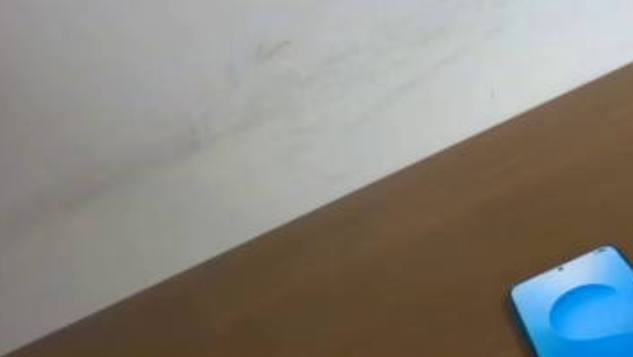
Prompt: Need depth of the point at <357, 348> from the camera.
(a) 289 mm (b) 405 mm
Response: b

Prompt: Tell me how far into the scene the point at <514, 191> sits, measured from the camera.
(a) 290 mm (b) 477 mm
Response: b

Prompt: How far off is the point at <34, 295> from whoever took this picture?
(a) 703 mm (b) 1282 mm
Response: a

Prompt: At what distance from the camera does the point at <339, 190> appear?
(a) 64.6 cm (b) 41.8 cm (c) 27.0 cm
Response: a

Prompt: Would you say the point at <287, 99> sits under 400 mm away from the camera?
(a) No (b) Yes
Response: a

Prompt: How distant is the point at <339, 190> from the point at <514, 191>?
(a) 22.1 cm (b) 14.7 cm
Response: a

